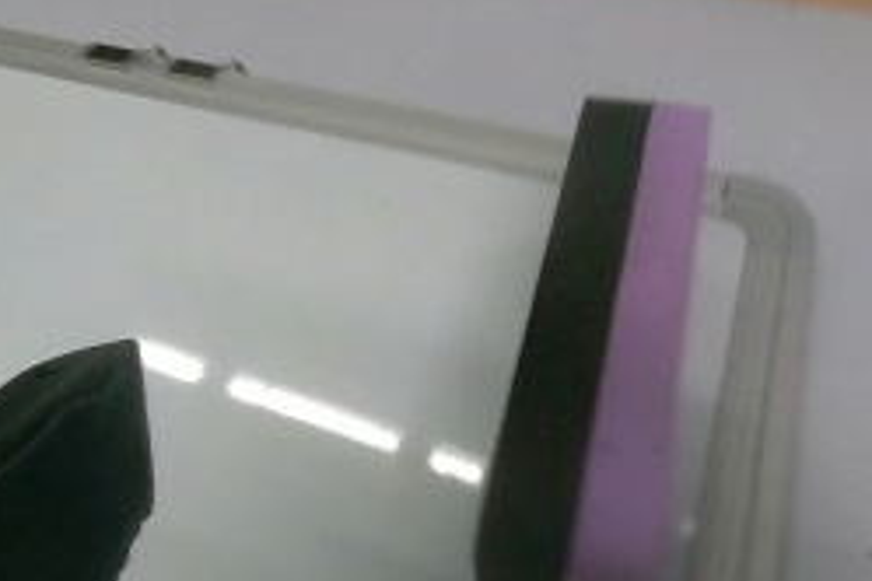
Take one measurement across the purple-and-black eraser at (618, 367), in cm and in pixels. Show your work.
True size: about 2.8 cm
Edges: (523, 351), (678, 377)
Size in pixels = sqrt((678 - 523)^2 + (377 - 351)^2) = 157 px
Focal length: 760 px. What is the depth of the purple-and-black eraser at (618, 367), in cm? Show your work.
Depth = focal length * true size / size in pixels = 760 * 2.8 / 157 = 13.6 cm
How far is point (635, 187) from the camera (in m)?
0.16
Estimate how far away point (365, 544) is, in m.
0.17
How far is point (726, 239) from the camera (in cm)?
21.2
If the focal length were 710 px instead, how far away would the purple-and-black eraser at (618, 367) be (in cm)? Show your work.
Depth = focal length * true size / size in pixels = 710 * 2.8 / 157 = 12.7 cm
